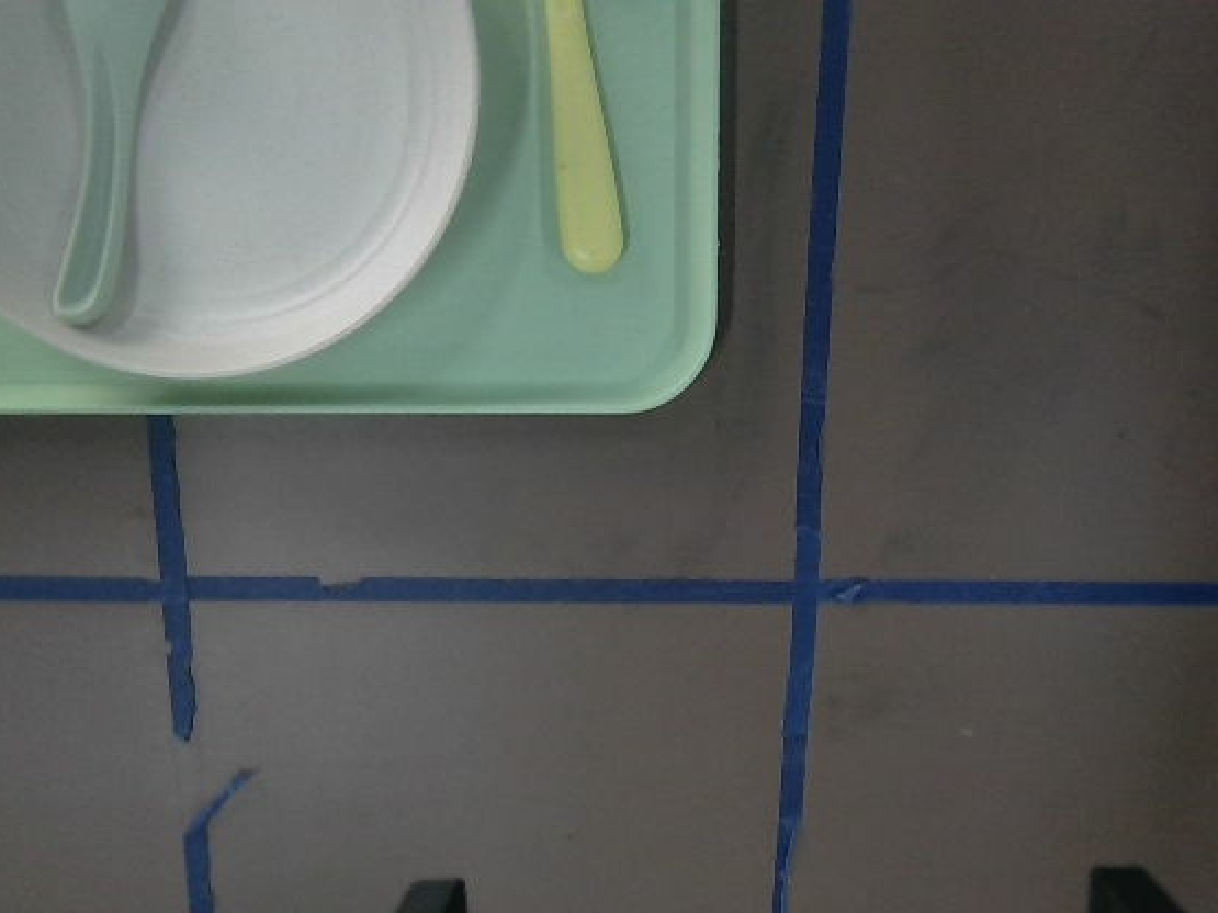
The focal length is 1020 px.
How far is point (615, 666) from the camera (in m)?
0.41
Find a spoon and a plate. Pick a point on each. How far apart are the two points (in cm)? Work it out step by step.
Spoon: pixel (587, 185), depth ≈ 36.0 cm
Plate: pixel (308, 126), depth ≈ 35.0 cm
Offset in the image plane ≈ 9.6 cm
Depth offset = 36.0 - 35.0 = 1.0 cm
Distance = sqrt(offset in the image plane^2 + depth offset^2) = sqrt(9.6^2 + 1.0^2) = 9.7 cm
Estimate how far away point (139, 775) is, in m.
0.40
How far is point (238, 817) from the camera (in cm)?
40.8
